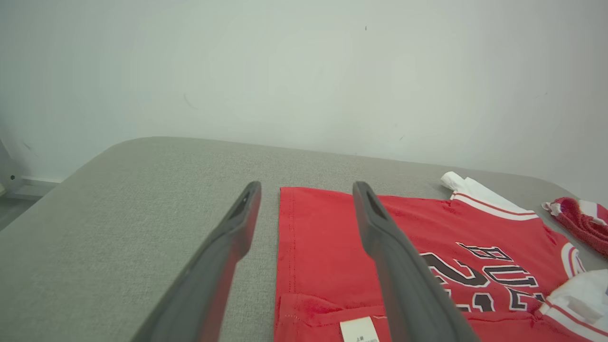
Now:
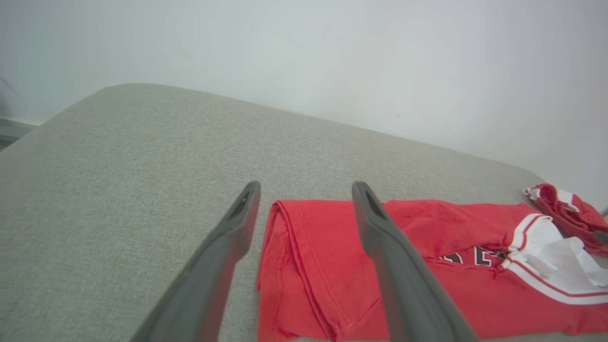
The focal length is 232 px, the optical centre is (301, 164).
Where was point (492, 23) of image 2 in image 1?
[482, 39]
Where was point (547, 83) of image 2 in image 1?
[550, 88]
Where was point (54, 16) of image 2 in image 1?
[65, 81]
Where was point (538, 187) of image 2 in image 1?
[558, 201]
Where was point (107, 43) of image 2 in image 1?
[115, 101]
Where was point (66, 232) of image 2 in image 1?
[71, 306]
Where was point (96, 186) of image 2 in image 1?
[101, 253]
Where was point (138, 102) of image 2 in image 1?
[144, 158]
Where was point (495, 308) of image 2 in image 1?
out of view
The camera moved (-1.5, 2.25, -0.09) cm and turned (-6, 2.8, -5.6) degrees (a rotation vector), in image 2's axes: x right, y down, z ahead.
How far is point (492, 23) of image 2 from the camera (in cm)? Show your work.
In image 1: (482, 39)
Lens distortion: too large to triangulate
Depth by eye ≈ 51.3 cm
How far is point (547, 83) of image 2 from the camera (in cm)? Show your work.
In image 1: (550, 88)
Lens distortion: too large to triangulate
Depth by eye ≈ 60.4 cm
